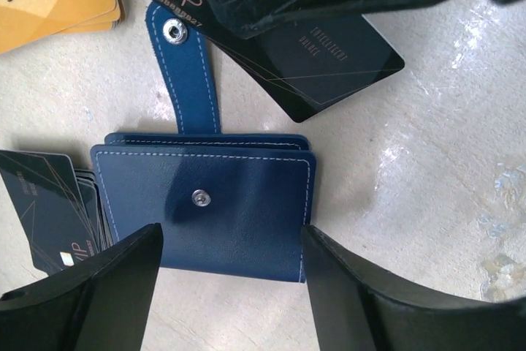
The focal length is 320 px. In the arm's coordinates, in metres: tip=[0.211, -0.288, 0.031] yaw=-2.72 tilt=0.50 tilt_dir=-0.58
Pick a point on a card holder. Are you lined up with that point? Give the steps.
Card holder: pixel (223, 191)
Going straight down, the gripper lands at: (233, 224)
Offset right in the image ≈ -0.004 m
Offset up in the image ≈ 0.017 m
Image right, in the arm's axes = (cos(yaw), sin(yaw)) = (cos(-2.72), sin(-2.72)) = (-0.912, -0.409)
Image up, in the arm's axes = (-sin(yaw), cos(yaw)) = (0.409, -0.912)
Move = offset right * image right + offset up * image up = -0.004 * (-0.912, -0.409) + 0.017 * (0.409, -0.912) = (0.011, -0.014) m
Goal = tip + move = (0.211, -0.288) + (0.011, -0.014) = (0.222, -0.302) m
Distance to move = sqrt(0.011^2 + (-0.014)^2) = 0.018 m
Lined up (within 0.02 m)? 0.018 < 0.02, so yes
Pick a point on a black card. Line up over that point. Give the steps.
Black card: pixel (36, 173)
Going straight down, the gripper lands at: (233, 224)
Offset right in the image ≈ -0.117 m
Offset up in the image ≈ 0.011 m
Image right, in the arm's axes = (cos(yaw), sin(yaw)) = (cos(-2.72), sin(-2.72)) = (-0.912, -0.409)
Image up, in the arm's axes = (-sin(yaw), cos(yaw)) = (0.409, -0.912)
Move = offset right * image right + offset up * image up = -0.117 * (-0.912, -0.409) + 0.011 * (0.409, -0.912) = (0.111, 0.038) m
Goal = tip + move = (0.211, -0.288) + (0.111, 0.038) = (0.322, -0.250) m
Distance to move = sqrt(0.111^2 + 0.038^2) = 0.117 m
Lined up before moving (within 0.02 m)? 0.117 >= 0.02, so no
